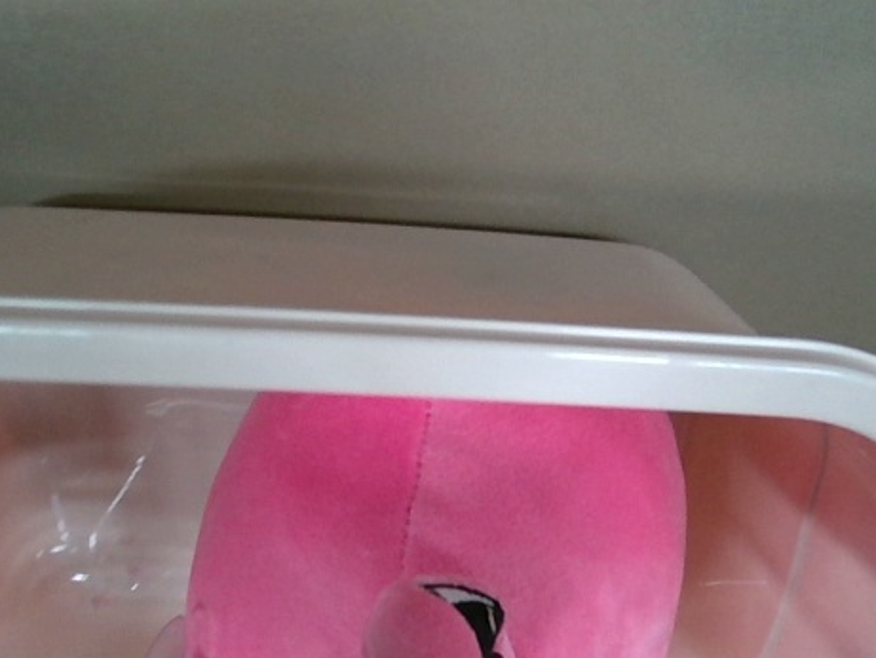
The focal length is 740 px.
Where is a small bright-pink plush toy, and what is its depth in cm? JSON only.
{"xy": [371, 520], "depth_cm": 17.2}
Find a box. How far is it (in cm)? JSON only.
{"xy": [80, 354], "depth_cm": 13.1}
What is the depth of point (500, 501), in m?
0.172
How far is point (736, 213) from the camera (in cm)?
26.7
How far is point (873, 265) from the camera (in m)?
0.280
